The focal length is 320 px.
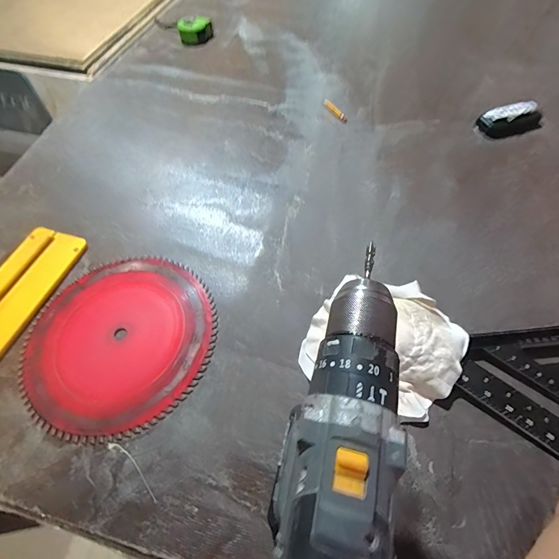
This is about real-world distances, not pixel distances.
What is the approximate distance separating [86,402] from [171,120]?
0.515m

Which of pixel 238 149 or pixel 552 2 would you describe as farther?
pixel 552 2

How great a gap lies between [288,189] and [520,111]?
1.427ft

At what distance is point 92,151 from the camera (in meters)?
0.587

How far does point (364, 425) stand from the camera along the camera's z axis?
14.7 centimetres

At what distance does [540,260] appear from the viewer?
0.439 metres

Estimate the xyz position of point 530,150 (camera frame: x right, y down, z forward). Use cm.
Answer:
(43.0, -22.1, 54.6)

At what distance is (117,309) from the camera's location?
0.425 m

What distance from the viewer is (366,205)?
509 millimetres

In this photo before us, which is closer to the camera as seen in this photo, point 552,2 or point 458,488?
point 458,488

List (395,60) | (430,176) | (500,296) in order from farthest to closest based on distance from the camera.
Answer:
(395,60), (430,176), (500,296)

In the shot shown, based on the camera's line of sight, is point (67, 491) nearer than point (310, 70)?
Yes

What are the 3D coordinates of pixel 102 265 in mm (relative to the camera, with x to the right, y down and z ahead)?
(-256, -20, 461)

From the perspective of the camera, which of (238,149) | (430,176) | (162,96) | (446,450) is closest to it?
(446,450)

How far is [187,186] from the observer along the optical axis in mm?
536

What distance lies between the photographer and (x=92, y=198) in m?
0.538

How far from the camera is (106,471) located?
328mm

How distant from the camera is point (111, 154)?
0.583 meters

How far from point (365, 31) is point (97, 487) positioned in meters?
1.031

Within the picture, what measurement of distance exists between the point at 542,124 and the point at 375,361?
0.664 meters

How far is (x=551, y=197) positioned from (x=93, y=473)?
2.359ft

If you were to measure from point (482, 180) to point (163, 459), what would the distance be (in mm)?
600

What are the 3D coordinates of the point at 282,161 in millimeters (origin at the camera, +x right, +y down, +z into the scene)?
(5, -210, 567)
